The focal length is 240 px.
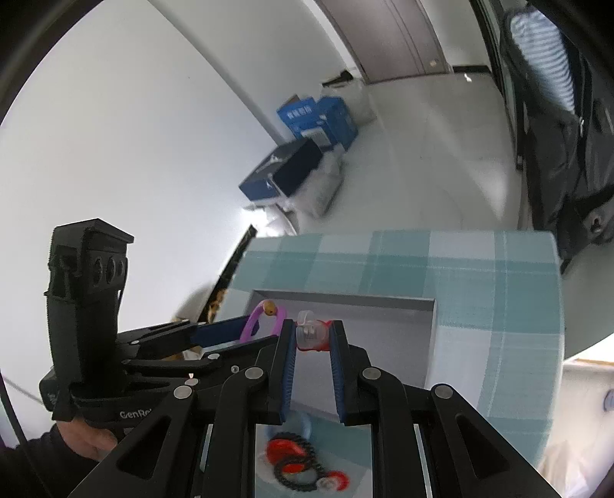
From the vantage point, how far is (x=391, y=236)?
0.265 metres

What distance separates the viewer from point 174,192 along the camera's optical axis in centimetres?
83.5

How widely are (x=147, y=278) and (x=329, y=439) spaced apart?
37.09 inches

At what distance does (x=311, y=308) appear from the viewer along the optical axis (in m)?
0.239

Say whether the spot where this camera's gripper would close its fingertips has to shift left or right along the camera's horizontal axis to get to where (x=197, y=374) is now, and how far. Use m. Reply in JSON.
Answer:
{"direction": "left", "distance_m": 0.062}

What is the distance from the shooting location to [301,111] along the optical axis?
106.8 cm

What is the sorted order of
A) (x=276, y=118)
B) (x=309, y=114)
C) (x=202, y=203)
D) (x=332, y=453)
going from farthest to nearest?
(x=276, y=118)
(x=309, y=114)
(x=202, y=203)
(x=332, y=453)

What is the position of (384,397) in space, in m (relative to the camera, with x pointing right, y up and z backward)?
(0.022, -0.040, -0.063)

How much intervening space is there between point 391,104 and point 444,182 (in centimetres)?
98.4

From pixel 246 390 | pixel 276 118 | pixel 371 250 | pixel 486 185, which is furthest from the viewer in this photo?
pixel 276 118

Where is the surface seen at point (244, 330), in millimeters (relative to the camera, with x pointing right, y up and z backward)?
(-56, -52, -181)

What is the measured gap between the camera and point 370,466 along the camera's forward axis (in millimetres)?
150

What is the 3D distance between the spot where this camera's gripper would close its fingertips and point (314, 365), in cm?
11.8

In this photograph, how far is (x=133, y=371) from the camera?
0.320 feet

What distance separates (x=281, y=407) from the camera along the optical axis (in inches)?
2.52

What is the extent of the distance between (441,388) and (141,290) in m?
1.044

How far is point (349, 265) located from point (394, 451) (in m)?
0.239

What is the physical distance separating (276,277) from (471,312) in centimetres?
24.6

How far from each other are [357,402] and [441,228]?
2.558 ft

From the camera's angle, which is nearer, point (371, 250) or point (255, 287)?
point (371, 250)

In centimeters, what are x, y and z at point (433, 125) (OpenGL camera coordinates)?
(64.7, 76.6, -100.0)

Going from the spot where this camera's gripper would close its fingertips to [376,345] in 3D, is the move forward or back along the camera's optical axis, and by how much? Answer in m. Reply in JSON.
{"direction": "forward", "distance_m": 0.080}

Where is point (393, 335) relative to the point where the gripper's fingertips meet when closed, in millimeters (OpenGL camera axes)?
(73, -28, -76)

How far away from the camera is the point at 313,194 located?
0.958 m

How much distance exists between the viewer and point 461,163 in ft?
2.580

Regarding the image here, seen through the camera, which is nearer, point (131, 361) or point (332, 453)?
point (131, 361)

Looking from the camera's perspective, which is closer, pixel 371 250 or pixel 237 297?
pixel 371 250
